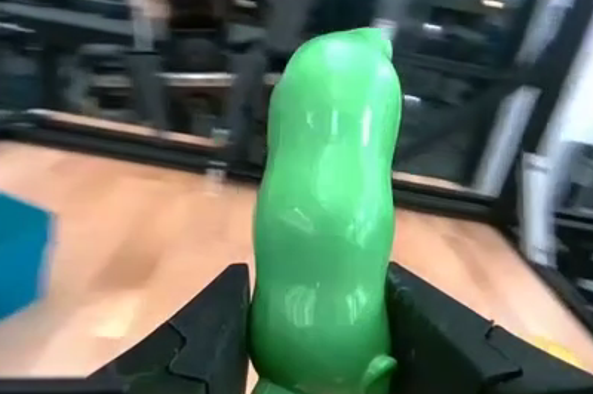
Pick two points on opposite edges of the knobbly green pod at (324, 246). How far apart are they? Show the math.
Physical size ≈ 2.3 cm
Edges: (255, 245), (390, 248)
Size in pixels = sqrt((390 - 255)^2 + (248 - 245)^2) = 135 px
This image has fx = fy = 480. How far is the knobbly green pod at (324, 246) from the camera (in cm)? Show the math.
Distance = focal length * physical size / size in pixels = 480 * 2.3 / 135 = 8.2 cm
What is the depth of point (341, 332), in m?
0.080
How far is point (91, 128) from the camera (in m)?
0.739
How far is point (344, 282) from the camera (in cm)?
8.0
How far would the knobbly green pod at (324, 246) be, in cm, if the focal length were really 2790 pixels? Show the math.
Distance = focal length * physical size / size in pixels = 2790 * 2.3 / 135 = 47.5 cm
